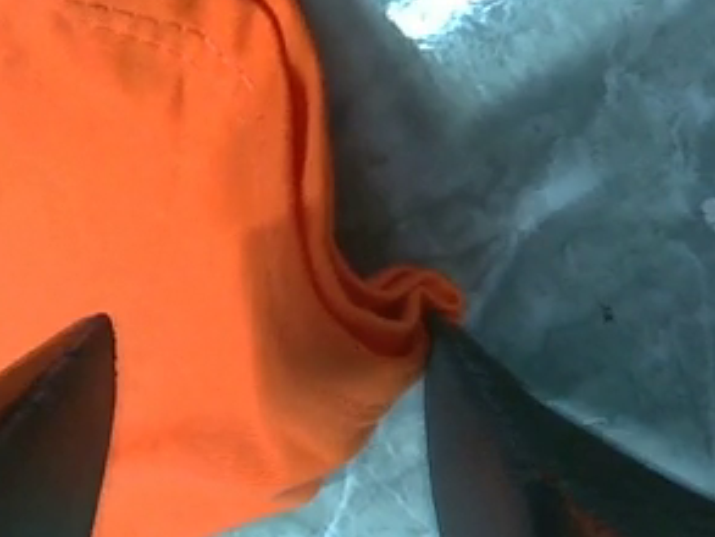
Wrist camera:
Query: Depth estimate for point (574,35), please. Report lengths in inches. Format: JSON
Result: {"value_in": 4.6}
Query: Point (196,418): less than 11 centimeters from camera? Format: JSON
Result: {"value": false}
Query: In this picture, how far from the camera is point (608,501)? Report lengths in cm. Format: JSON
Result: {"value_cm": 8.1}
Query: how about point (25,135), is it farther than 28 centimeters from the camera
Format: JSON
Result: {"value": false}
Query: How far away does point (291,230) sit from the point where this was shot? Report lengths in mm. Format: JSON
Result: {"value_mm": 139}
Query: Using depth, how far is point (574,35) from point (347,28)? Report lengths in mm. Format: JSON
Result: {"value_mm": 34}
